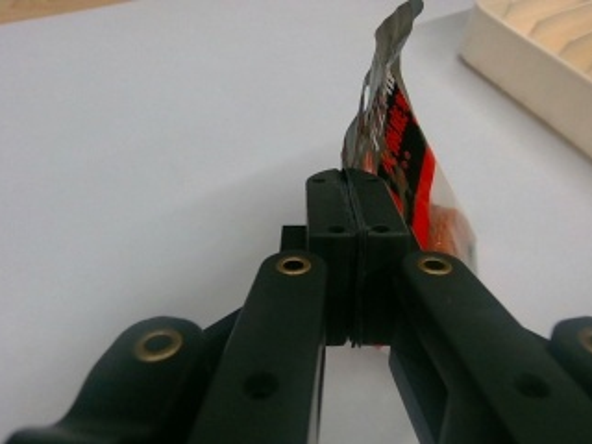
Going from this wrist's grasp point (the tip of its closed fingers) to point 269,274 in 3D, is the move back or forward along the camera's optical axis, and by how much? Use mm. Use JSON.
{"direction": "back", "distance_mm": 32}

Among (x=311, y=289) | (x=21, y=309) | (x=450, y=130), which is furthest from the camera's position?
(x=450, y=130)

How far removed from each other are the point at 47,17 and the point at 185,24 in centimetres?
10.2

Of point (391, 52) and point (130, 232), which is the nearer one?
point (391, 52)

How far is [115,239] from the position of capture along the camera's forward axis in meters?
0.211

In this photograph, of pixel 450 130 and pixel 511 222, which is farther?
pixel 450 130

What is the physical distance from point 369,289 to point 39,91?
10.82 inches

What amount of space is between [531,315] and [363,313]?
173 mm

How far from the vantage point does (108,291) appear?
194mm

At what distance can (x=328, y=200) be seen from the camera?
102 millimetres

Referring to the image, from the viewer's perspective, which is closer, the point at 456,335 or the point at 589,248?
the point at 456,335

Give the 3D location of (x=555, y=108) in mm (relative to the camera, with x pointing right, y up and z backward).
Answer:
(199, 87, -295)

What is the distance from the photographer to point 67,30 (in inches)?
12.20

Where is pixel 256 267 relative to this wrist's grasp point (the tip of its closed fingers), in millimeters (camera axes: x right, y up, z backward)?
(-31, -28, -105)

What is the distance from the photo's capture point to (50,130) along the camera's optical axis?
249 mm

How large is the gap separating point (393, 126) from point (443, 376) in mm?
84

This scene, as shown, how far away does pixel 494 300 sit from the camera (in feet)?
0.218

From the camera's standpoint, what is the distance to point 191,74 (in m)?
0.297

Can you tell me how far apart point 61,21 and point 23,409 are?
11.22 inches

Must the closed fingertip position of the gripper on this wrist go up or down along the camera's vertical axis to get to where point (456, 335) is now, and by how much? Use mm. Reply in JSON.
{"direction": "down", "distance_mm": 22}

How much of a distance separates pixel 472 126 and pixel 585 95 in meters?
0.076

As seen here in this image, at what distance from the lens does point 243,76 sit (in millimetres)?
303

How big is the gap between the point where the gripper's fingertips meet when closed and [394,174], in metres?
0.035

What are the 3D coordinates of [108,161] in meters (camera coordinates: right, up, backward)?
(-0.110, 0.035, -0.240)

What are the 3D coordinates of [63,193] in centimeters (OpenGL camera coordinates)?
(-12.6, 1.6, -22.3)

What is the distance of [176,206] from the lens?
228mm

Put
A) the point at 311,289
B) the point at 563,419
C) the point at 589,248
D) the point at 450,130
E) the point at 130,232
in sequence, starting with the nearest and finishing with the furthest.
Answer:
1. the point at 563,419
2. the point at 311,289
3. the point at 130,232
4. the point at 589,248
5. the point at 450,130
